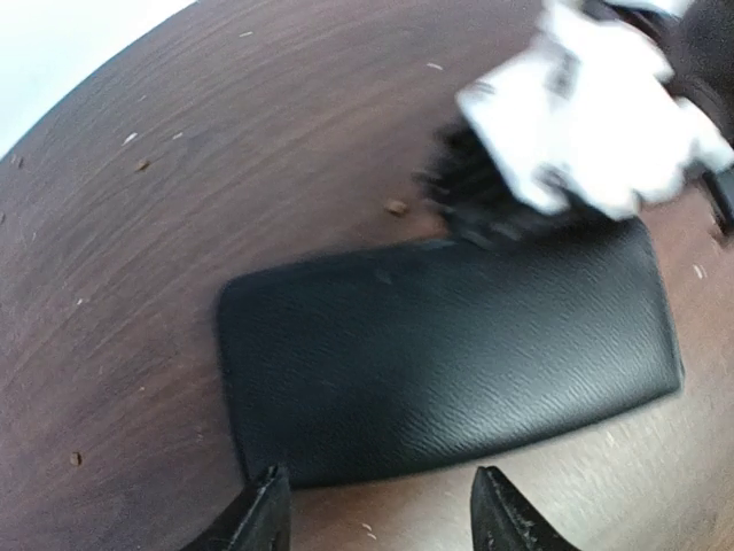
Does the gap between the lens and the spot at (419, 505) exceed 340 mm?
no
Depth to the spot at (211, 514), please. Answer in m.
The camera is 0.174 m from the spot at (211, 514).
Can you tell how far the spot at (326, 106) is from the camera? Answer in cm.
Close to 24.8 cm.
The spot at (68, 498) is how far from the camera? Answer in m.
The spot at (68, 498) sits about 0.179 m away.
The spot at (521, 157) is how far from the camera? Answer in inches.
I'd estimate 3.5 in.
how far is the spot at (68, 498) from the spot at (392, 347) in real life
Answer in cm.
Estimated: 24.9 cm.
